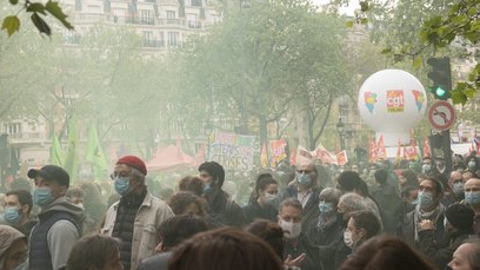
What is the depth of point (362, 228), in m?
6.18
